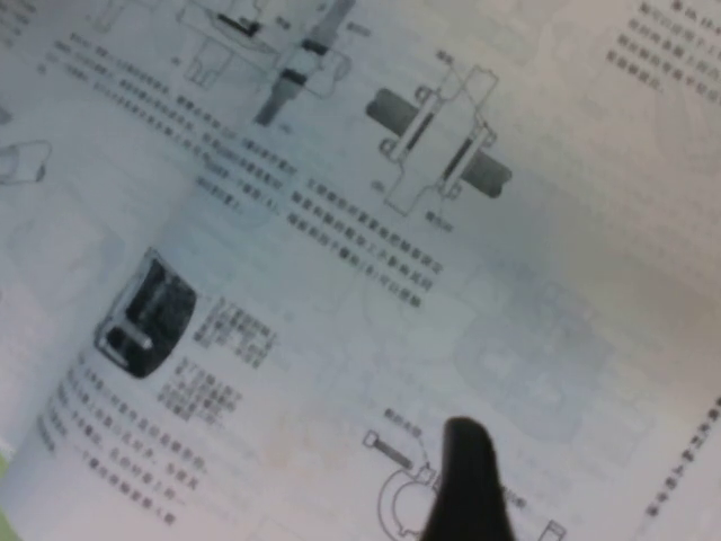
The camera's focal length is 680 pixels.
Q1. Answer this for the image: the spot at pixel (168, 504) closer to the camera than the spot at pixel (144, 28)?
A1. Yes

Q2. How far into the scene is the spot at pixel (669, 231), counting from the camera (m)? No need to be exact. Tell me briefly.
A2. In camera coordinates, the spot at pixel (669, 231) has a depth of 0.17 meters.

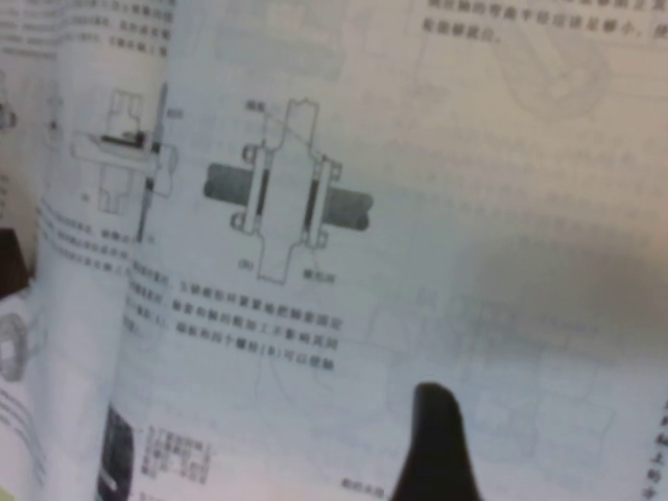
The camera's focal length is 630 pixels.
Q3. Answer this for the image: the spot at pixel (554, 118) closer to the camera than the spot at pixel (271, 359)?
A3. Yes

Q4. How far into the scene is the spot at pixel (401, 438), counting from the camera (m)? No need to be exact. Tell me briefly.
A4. In camera coordinates, the spot at pixel (401, 438) has a depth of 0.14 meters.

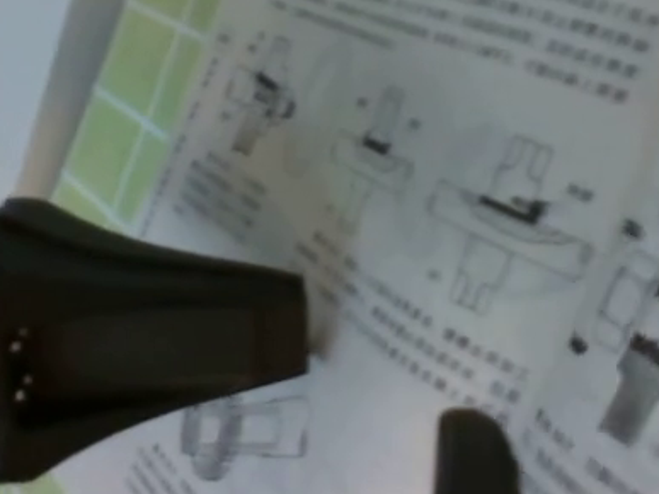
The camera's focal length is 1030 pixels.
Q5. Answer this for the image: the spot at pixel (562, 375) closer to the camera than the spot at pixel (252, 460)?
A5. Yes

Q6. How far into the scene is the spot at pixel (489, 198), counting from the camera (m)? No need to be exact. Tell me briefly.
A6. In camera coordinates, the spot at pixel (489, 198) has a depth of 0.22 meters.

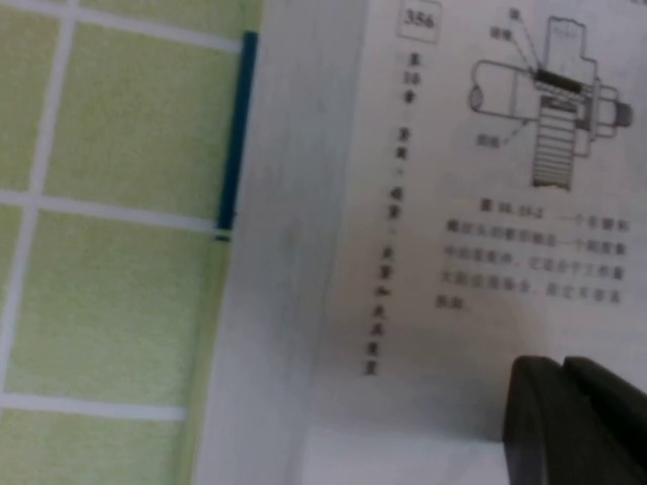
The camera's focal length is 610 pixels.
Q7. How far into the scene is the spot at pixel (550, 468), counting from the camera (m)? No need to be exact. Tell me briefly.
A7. In camera coordinates, the spot at pixel (550, 468) has a depth of 0.08 meters.

